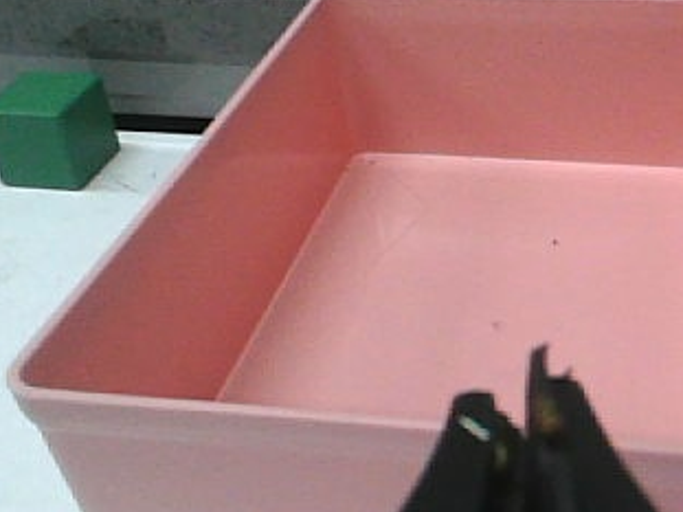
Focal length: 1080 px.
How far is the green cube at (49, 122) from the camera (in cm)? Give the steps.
Real size ≈ 6.5 cm
Edges: (49, 73), (49, 187)
Apparent size = 187 - 73 = 114 px
Distance from the camera = focal length · real size / apparent size = 1080 · 6.5 / 114 = 61.6 cm
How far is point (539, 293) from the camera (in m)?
0.508
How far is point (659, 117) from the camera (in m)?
0.580
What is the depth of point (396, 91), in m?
0.596
